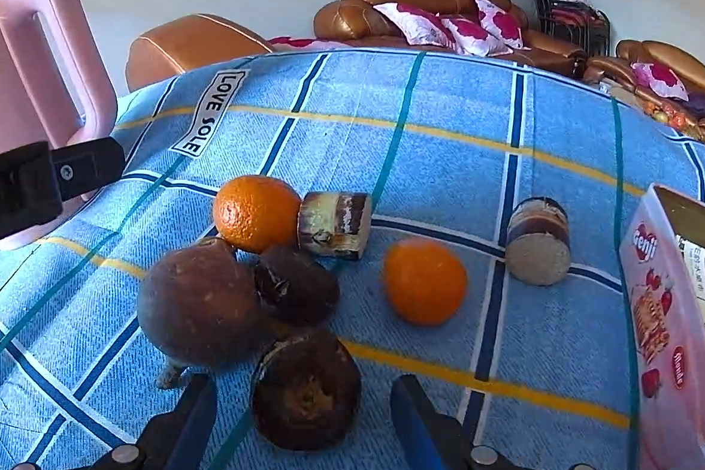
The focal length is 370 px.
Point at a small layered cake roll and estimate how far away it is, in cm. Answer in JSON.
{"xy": [335, 231], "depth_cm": 16.5}
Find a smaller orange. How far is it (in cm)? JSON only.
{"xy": [424, 282], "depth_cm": 13.8}
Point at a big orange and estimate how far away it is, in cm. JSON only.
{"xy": [257, 213], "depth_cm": 16.8}
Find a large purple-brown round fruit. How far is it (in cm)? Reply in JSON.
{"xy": [202, 309], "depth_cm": 12.3}
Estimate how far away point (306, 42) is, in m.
1.17
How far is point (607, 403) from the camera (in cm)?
10.6
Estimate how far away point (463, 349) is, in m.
0.14
